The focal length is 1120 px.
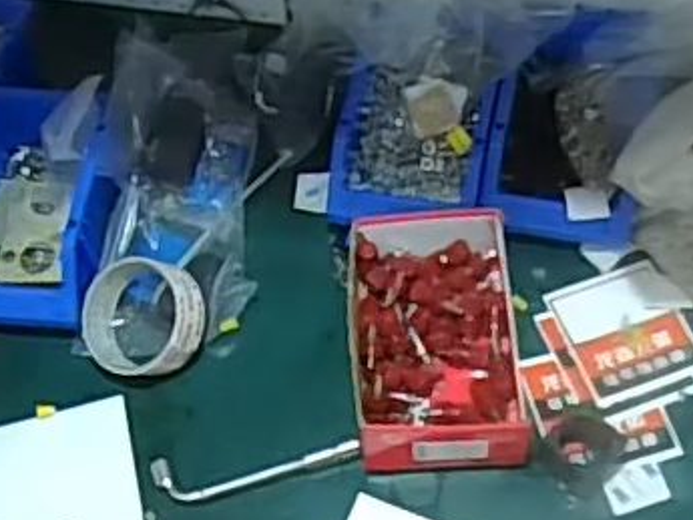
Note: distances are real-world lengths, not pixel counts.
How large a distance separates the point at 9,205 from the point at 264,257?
210mm

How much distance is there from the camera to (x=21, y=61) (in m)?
0.938

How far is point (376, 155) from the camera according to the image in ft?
2.869

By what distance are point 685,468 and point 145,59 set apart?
20.71 inches

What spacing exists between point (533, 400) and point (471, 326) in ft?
0.224

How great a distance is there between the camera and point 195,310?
2.648 feet

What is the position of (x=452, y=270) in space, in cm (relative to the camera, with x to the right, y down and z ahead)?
(7.9, 0.7, 82.9)

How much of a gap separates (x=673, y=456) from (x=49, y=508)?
0.439 metres

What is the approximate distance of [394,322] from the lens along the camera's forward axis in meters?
0.798

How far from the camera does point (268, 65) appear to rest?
3.142 ft

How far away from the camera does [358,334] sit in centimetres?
79.3

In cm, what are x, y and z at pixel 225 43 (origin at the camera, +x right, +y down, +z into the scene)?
(-10.5, -19.0, 97.7)

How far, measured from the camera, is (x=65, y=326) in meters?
0.838

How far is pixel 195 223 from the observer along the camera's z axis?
89.0 cm

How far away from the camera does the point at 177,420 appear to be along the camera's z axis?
0.817m

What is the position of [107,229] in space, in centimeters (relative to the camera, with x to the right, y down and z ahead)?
(-18.4, -2.4, 86.9)
